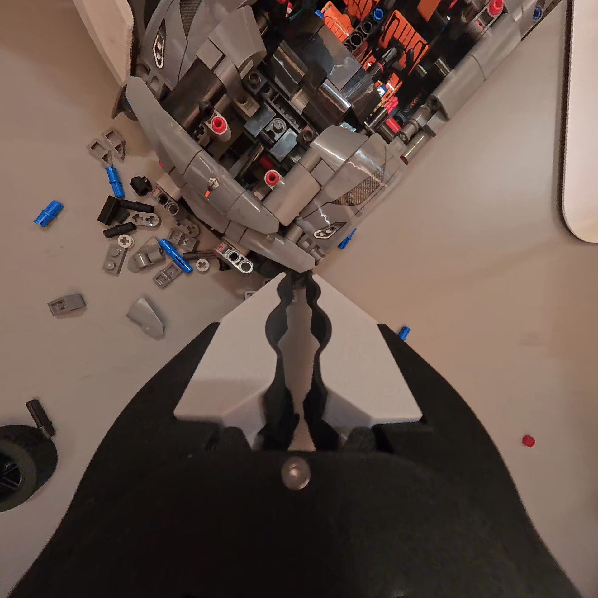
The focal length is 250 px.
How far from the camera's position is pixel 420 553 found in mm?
40

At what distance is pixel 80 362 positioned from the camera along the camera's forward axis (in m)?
0.15

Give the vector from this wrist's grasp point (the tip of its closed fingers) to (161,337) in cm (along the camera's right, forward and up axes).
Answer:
(-8.5, 0.2, -3.9)

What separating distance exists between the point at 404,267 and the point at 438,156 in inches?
3.07

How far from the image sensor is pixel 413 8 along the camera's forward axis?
0.12m

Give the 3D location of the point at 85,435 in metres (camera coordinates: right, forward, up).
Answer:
(-0.129, 0.152, -0.083)

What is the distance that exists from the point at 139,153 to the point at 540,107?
269 millimetres

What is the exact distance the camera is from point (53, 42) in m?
0.14

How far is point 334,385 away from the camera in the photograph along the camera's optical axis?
0.07 m

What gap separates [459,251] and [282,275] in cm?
13.4

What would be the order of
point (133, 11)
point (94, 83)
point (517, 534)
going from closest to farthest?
1. point (517, 534)
2. point (133, 11)
3. point (94, 83)

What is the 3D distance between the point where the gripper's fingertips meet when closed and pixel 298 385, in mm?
75

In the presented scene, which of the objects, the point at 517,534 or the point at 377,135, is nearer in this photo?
the point at 517,534

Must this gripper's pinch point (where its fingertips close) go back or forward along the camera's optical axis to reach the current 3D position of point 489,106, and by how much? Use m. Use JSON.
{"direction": "forward", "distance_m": 0.019}

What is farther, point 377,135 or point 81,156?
point 81,156

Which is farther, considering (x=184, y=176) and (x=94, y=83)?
(x=94, y=83)

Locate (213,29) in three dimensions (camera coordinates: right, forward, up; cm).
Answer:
(-3.5, 10.3, 11.1)

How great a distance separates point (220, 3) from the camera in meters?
0.10

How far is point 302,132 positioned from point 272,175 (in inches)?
0.96

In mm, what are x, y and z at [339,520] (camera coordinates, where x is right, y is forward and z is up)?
(7, 43, -38)

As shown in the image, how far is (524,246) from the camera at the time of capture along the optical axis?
18.3 cm

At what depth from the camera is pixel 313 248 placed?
0.424ft

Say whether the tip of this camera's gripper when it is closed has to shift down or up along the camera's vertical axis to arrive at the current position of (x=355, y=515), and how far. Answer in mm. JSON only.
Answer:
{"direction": "down", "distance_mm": 53}

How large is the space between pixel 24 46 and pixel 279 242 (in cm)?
17.3

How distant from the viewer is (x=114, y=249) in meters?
0.14

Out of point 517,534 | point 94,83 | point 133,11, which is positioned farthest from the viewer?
point 94,83

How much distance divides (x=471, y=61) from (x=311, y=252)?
115 mm
